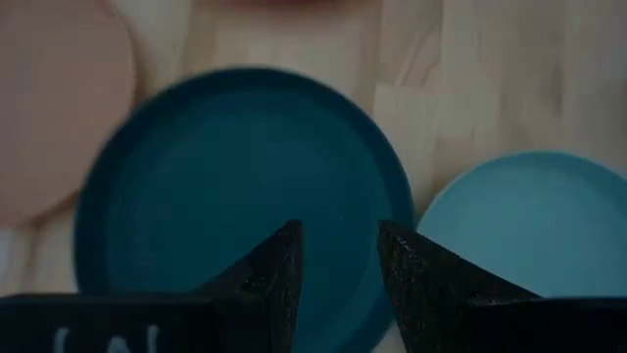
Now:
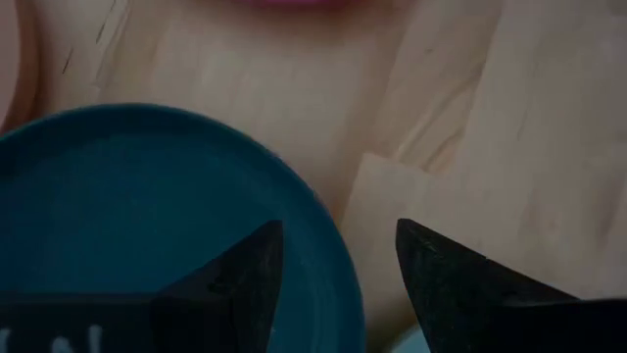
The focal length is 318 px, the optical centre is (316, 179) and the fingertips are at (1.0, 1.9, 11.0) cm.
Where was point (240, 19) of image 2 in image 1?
[267, 15]
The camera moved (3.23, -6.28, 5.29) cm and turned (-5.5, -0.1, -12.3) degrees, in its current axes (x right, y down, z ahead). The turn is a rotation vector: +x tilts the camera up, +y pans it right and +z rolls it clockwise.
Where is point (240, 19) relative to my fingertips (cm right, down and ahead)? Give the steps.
Match in image 1: (267, 15)
Lens distortion: small
With the camera's turn undone = (267, 15) rotated by (5.5, 0.1, 12.3) degrees = (306, -33)
Shift in x = 306 − 240 = 66 px
Pixels from centre = 306 − 316 = -10 px
Depth = (focal length × move right − pixels from centre × move ahead) ÷ shift = (318 × 3.23 − (-10) × 5.29) ÷ 66 = (1027.14 − (-52.9)) ÷ 66 = 1080.04 ÷ 66 = 16.4 cm
Right of the camera = (x − centre x) × depth ÷ focal length = (240 − 316) × 16.4 ÷ 318 = -3.9 cm
Down from the camera = (y − centre y) × depth ÷ focal length = (19 − 179) × 16.4 ÷ 318 = -8.3 cm
From the fingertips = (right, down, depth) − fingertips = (-3.9, -8.3, 16.4) − (1.0, 1.9, 11.0) = (-4.9, -10.2, 5.4) cm
If I closed now, would that point be between the fingertips? no
